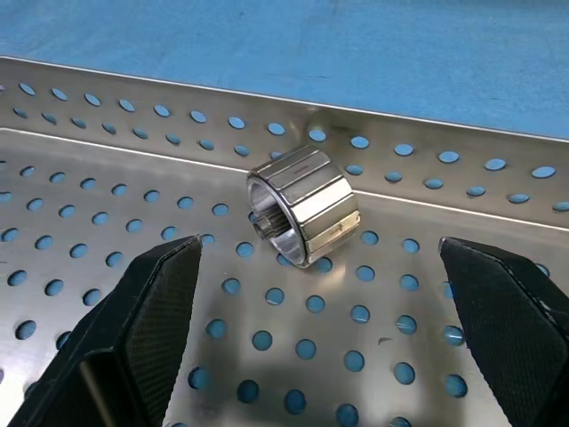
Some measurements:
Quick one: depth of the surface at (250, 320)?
10.6 cm
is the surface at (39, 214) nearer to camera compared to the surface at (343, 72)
yep
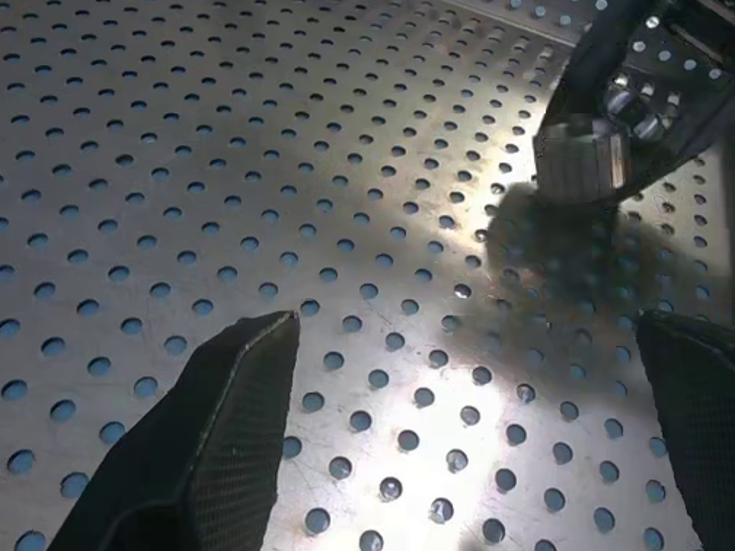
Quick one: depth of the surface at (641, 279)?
21.0 cm
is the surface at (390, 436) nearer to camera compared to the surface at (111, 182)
yep
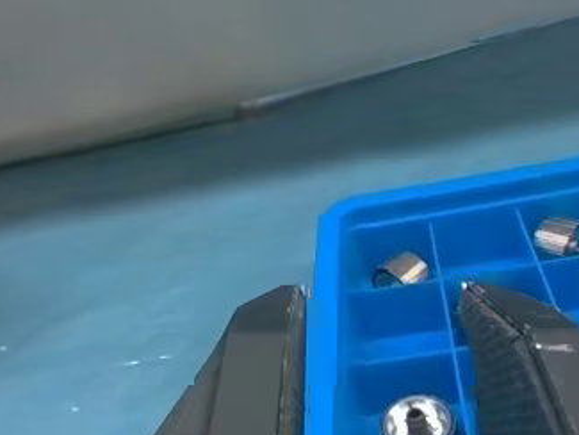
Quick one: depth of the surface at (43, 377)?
46.3 cm
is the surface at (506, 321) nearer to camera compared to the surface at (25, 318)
yep
